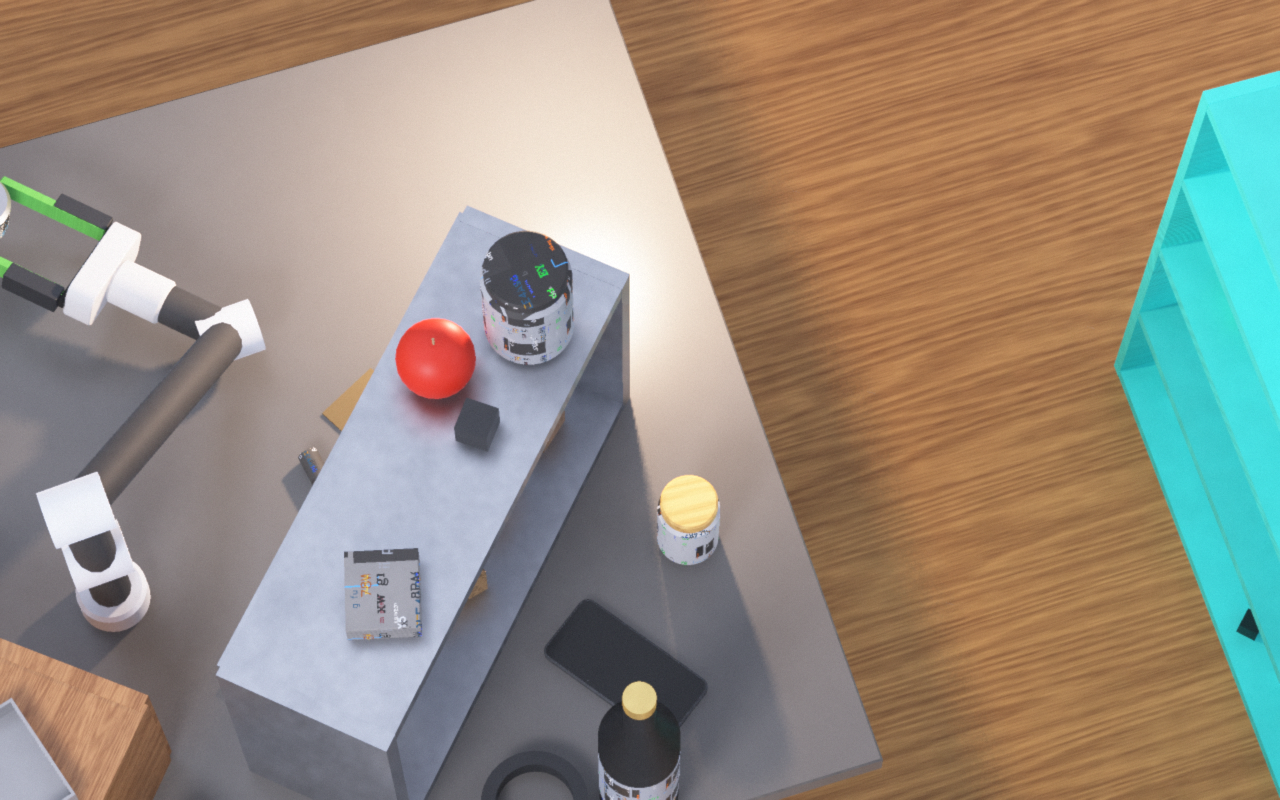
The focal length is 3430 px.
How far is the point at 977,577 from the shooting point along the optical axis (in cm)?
426.6

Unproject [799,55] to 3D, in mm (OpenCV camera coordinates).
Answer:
(212, -457, 4551)

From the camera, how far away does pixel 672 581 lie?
3.389 metres

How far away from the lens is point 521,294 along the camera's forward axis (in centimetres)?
305.0

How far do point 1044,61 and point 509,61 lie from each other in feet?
3.789

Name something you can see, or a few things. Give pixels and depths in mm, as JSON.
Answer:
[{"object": "bottle", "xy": [639, 748], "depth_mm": 3091}, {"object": "phone", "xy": [621, 660], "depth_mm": 3349}]

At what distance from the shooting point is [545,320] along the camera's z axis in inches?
120.93

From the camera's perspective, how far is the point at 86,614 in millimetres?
3342

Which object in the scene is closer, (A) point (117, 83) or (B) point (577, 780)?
(B) point (577, 780)

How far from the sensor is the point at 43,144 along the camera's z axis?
3576 mm

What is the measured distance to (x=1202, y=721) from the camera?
4194 millimetres

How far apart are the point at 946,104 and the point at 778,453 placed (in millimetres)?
547

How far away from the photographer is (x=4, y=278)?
3394mm

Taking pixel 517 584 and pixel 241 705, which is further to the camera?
pixel 517 584

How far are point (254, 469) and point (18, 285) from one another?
296mm

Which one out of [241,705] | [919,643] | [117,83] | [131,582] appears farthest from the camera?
[117,83]

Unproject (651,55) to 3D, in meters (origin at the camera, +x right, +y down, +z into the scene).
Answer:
(0.015, -0.457, 4.551)

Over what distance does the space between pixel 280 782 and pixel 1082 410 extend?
4.711ft
